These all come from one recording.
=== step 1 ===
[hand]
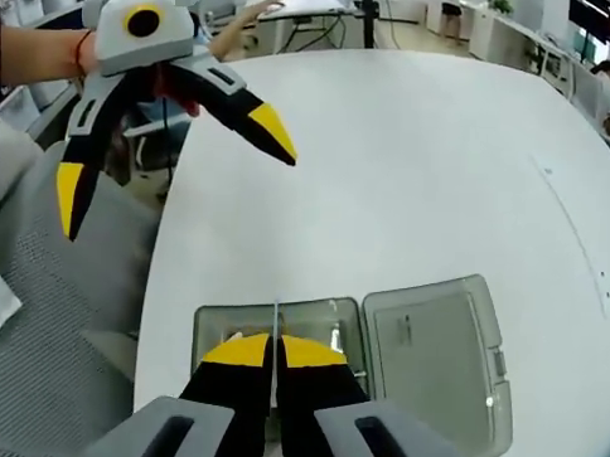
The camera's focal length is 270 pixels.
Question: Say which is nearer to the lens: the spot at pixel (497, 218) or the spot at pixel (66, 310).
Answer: The spot at pixel (66, 310).

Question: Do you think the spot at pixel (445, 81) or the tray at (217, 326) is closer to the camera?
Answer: The tray at (217, 326).

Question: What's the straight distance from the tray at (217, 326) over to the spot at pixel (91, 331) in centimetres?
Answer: 14 centimetres.

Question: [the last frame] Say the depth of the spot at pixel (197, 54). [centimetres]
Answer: 17 centimetres.

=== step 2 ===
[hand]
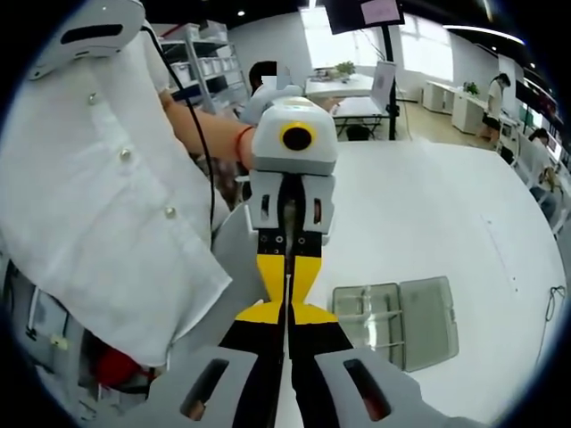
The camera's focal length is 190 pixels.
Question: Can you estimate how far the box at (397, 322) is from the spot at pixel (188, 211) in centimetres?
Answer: 36 centimetres.

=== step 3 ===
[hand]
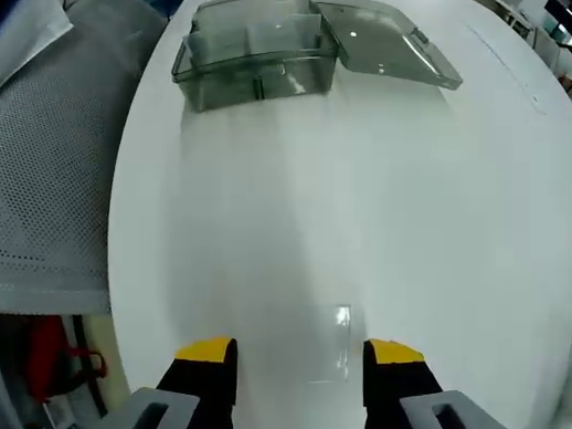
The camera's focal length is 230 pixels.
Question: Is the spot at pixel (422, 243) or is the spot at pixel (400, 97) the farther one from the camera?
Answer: The spot at pixel (400, 97).

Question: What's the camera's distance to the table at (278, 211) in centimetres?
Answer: 14 centimetres.

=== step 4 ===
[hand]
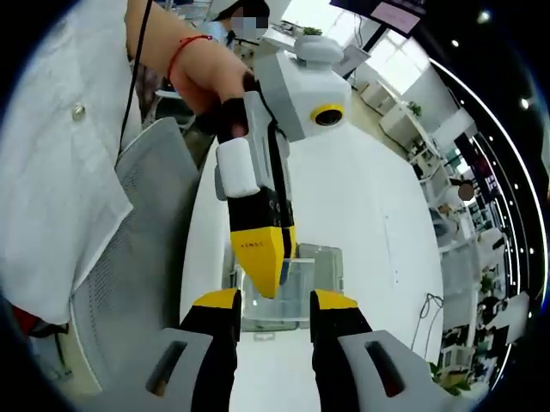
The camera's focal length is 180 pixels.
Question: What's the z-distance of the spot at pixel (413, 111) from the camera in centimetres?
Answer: 269 centimetres.

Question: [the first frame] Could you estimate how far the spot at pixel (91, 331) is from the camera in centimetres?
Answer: 18 centimetres.

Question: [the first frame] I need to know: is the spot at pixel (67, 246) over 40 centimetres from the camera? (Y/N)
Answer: N.

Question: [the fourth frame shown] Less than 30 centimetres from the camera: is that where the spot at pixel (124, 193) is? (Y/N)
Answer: Y.

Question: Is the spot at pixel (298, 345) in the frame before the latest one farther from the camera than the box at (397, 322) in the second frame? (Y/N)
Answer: N.

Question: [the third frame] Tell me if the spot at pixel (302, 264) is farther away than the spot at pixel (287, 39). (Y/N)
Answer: N.

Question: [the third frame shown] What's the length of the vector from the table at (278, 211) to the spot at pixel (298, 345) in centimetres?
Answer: 8 centimetres.

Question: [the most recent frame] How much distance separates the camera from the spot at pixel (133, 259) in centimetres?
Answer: 19 centimetres.

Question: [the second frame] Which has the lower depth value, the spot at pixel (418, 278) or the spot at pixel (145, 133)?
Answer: The spot at pixel (145, 133).

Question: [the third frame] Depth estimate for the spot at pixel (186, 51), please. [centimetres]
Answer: 14 centimetres.

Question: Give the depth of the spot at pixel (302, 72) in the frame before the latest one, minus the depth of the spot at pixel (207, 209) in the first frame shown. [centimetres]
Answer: -15 centimetres.

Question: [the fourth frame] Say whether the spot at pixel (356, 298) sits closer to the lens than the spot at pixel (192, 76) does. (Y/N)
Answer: N.

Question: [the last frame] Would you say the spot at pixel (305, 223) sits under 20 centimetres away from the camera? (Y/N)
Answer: N.

